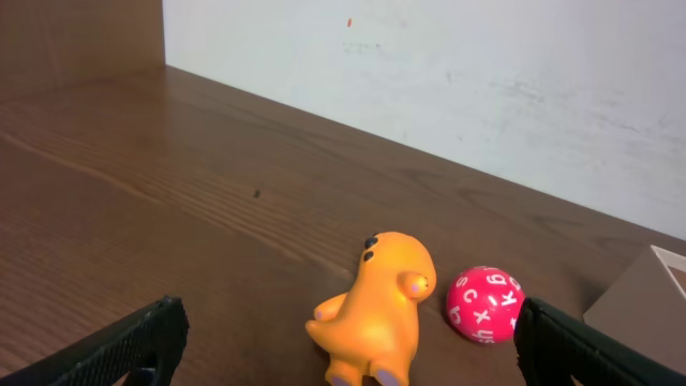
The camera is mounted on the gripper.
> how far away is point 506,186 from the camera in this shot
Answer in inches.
22.6 in
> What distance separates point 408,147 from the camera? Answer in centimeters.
61.3 cm
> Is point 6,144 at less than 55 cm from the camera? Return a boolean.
true
